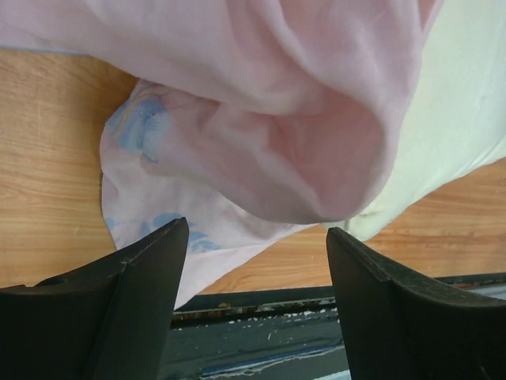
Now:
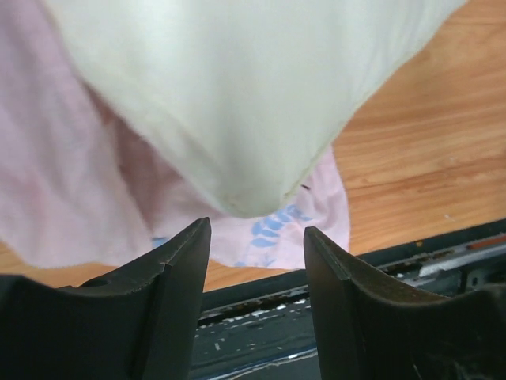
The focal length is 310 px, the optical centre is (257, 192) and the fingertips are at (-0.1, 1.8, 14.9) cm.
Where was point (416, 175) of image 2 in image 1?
[430, 235]
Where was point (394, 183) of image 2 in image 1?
[419, 237]
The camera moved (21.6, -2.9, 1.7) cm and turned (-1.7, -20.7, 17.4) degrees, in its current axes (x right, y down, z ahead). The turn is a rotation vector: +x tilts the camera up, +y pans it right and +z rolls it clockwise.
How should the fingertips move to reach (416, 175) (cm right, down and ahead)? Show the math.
Match in image 1: (430, 235)
Lens distortion: small
Without the rotation = (430, 235) rotated by (1.7, 20.7, -17.4) degrees = (629, 145)
Shift in x = 629 − 416 = 213 px
Pixels from centre = 629 − 257 = 372 px
Depth = (focal length × move right − pixels from centre × move ahead) / shift = (310 × 21.6 − 372 × 1.7) / 213 = (6696 − 632.4) / 213 = 6063.6 / 213 = 28.5 cm
Right of the camera = (x − centre x) × depth / focal length = (416 − 257) × 28.5 / 310 = 14.6 cm
Down from the camera = (y − centre y) × depth / focal length = (175 − 192) × 28.5 / 310 = -1.6 cm
Offset = (right, down, depth) − fingertips = (14.6, -1.6, 28.5) − (-0.1, 1.8, 14.9) = (14.7, -3.4, 13.6) cm
Between the fingers? no
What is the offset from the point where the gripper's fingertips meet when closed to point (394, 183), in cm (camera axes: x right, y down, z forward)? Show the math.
Match in image 1: (419, 237)
Lens distortion: small
Without the rotation = (419, 237) rotated by (1.7, 20.7, -17.4) degrees = (610, 153)
Shift in x = 610 − 394 = 216 px
Pixels from centre = 610 − 257 = 353 px
Depth = (focal length × move right − pixels from centre × move ahead) / shift = (310 × 21.6 − 353 × 1.7) / 216 = (6696 − 600.1) / 216 = 6095.9 / 216 = 28.2 cm
Right of the camera ≈ 12.6 cm
Down from the camera ≈ -0.9 cm
Offset = (right, down, depth) − fingertips = (12.6, -0.9, 28.2) − (-0.1, 1.8, 14.9) = (12.7, -2.7, 13.3) cm
Between the fingers? no
